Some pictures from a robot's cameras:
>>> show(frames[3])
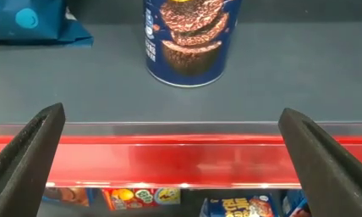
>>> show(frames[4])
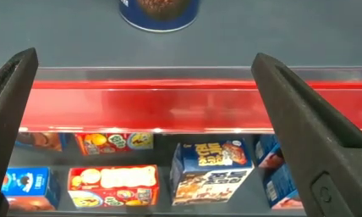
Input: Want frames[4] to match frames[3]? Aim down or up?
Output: up
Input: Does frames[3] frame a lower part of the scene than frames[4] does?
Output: no
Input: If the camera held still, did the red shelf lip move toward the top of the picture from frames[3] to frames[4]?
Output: yes
